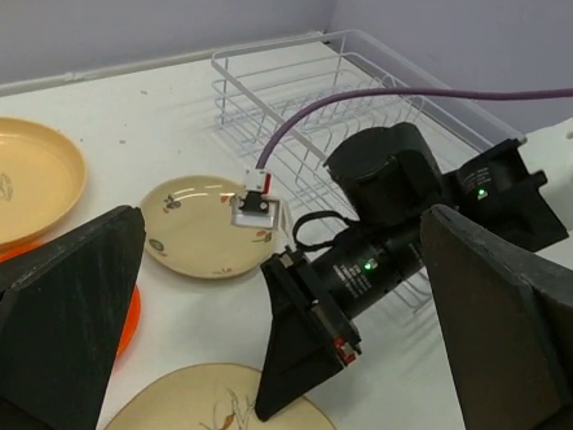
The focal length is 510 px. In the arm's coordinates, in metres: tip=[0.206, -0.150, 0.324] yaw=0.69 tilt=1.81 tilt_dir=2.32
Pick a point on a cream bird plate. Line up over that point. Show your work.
Cream bird plate: pixel (195, 413)
Spot straight below the gripper: below the image
Error right in the image ~ -0.003 m
Error up in the image ~ 0.088 m
Image right, in the arm's axes = (cos(yaw), sin(yaw)) = (cos(0.69), sin(0.69)) = (0.771, 0.637)
Image up, in the arm's axes = (-sin(yaw), cos(yaw)) = (-0.637, 0.771)
Move = error right * image right + error up * image up = -0.003 * (0.771, 0.637) + 0.088 * (-0.637, 0.771) = (-0.058, 0.066) m
New position = tip + move = (0.206, -0.150) + (-0.058, 0.066) = (0.148, -0.084) m
Distance to move = sqrt((-0.058)**2 + 0.066**2) = 0.088 m
Lined up already (within 0.02 m)? 0.088 >= 0.02, so no
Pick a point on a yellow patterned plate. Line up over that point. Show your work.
Yellow patterned plate: pixel (192, 238)
Spot straight below the gripper: below the image
Error right in the image ~ -0.036 m
Error up in the image ~ 0.274 m
Image right, in the arm's axes = (cos(yaw), sin(yaw)) = (cos(0.69), sin(0.69)) = (0.771, 0.637)
Image up, in the arm's axes = (-sin(yaw), cos(yaw)) = (-0.637, 0.771)
Move = error right * image right + error up * image up = -0.036 * (0.771, 0.637) + 0.274 * (-0.637, 0.771) = (-0.202, 0.188) m
New position = tip + move = (0.206, -0.150) + (-0.202, 0.188) = (0.004, 0.038) m
Distance to move = sqrt((-0.202)**2 + 0.188**2) = 0.276 m
Lined up already (within 0.02 m)? 0.276 >= 0.02, so no
